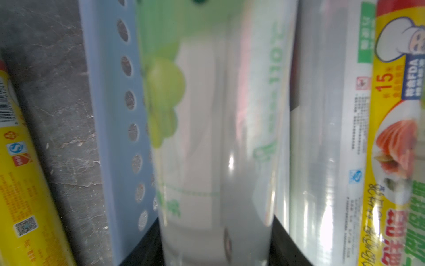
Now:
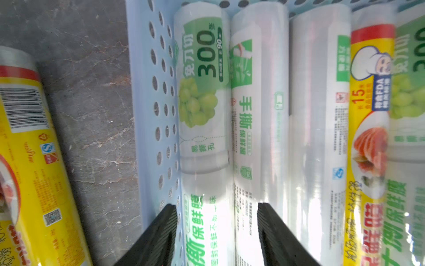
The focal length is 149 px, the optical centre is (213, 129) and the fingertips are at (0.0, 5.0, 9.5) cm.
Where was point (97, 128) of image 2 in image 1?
[76, 123]
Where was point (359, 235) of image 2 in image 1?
[379, 246]
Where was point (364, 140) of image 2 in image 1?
[389, 136]
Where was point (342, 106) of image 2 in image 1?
[364, 94]
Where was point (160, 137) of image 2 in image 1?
[137, 136]
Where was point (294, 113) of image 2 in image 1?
[302, 103]
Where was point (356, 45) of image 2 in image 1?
[384, 17]
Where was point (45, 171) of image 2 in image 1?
[15, 174]
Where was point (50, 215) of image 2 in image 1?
[23, 224]
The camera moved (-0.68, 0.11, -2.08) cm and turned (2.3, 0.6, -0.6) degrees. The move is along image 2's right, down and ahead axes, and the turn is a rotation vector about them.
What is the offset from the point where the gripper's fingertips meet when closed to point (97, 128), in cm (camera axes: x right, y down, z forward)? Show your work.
Same point in image 1: (76, 123)
Lens distortion: small
Without the rotation = (76, 123) rotated by (-2.3, -0.6, 0.6) degrees = (73, 128)
Shift in x = 73 - 97 = -24 px
Pixels from centre = 73 - 213 = -140 px
Depth = (focal length × move right - pixels from centre × move ahead) / shift = (149 × (-0.68) - (-140) × (-2.08)) / (-24) = (-101.32 - 291.2) / (-24) = -392.52 / (-24) = 16.4 cm
Right of the camera = (x - centre x) × depth / focal length = (97 - 213) × 16.4 / 149 = -12.8 cm
Down from the camera = (y - centre y) × depth / focal length = (128 - 129) × 16.4 / 149 = -0.1 cm
Offset = (right, down, depth) - fingertips = (-12.8, -0.1, 16.4) - (0.0, 5.0, 9.5) = (-12.8, -5.1, 6.9) cm
Is that point where the fingertips would close? no
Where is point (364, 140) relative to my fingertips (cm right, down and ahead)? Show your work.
Same point in image 1: (389, 136)
Lens distortion: small
Without the rotation = (389, 136) rotated by (-2.3, -0.6, 0.6) degrees = (386, 144)
Shift in x = 386 - 364 = 22 px
Pixels from centre = 386 - 213 = 173 px
Depth = (focal length × move right - pixels from centre × move ahead) / shift = (149 × (-0.68) - 173 × (-2.08)) / 22 = (-101.32 - (-359.84)) / 22 = 258.52 / 22 = 11.8 cm
Right of the camera = (x - centre x) × depth / focal length = (364 - 213) × 11.8 / 149 = 12.0 cm
Down from the camera = (y - centre y) × depth / focal length = (140 - 129) × 11.8 / 149 = 0.9 cm
Offset = (right, down, depth) - fingertips = (12.0, 0.9, 11.8) - (0.0, 5.0, 9.5) = (12.0, -4.1, 2.3) cm
Is that point where the fingertips would close? no
